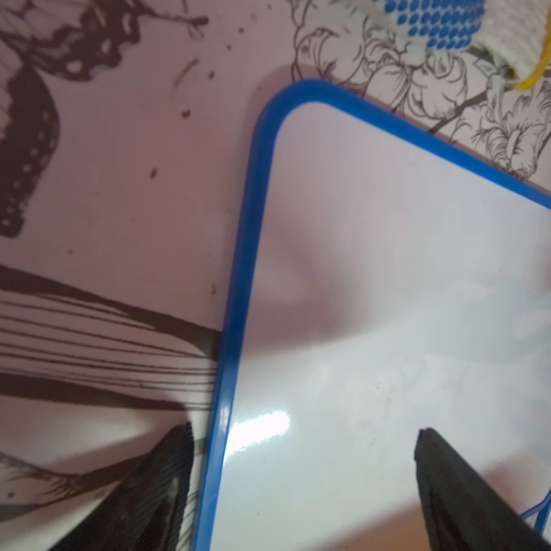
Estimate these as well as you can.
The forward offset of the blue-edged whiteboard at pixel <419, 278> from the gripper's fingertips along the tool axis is 4.9 centimetres.
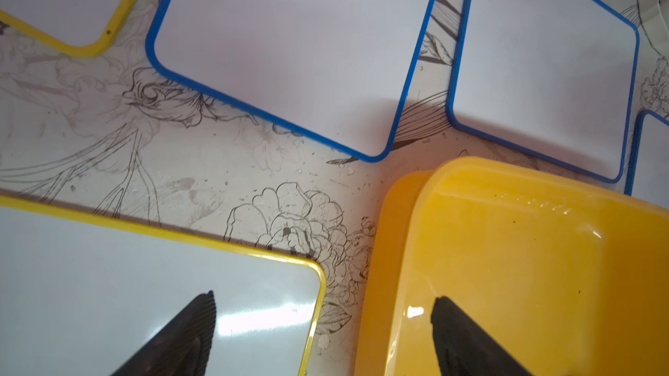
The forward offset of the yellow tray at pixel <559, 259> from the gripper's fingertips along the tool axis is 16.6 centimetres.
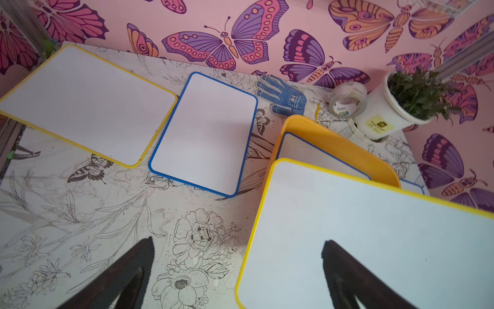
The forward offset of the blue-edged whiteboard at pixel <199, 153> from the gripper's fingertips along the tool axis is 31.3 centimetres.
